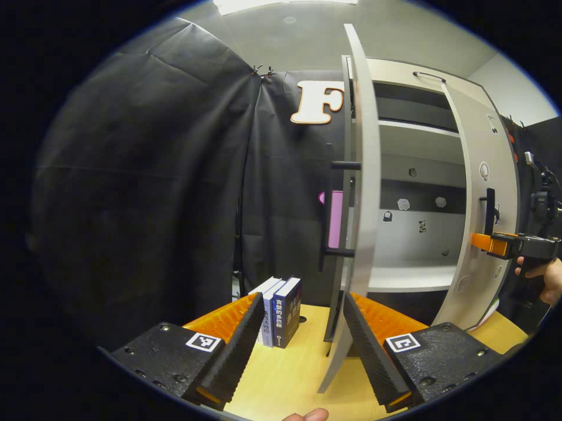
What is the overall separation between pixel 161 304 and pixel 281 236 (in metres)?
0.563

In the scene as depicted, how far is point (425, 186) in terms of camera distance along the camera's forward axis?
0.529 m

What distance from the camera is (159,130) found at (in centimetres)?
41.1

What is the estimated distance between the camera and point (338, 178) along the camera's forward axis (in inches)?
25.73

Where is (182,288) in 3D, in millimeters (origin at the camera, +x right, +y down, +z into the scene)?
(-360, 308, 549)

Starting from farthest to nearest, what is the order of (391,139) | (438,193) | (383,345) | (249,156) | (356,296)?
(249,156), (438,193), (391,139), (356,296), (383,345)

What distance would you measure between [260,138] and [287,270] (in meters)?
0.647

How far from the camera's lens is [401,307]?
467 mm

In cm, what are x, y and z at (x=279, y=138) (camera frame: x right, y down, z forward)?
(-1.3, -34.4, 74.1)

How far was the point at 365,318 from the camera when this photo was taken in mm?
89

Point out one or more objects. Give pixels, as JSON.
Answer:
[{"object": "wooden table", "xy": [283, 379]}]

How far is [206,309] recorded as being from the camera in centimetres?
62.4

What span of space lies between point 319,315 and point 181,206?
2.352ft

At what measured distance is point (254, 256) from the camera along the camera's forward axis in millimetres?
743

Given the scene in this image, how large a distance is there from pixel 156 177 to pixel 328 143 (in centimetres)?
62.8

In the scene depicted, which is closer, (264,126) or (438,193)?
(438,193)

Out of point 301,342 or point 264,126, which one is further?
point 264,126

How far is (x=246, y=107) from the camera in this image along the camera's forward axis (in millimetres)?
691
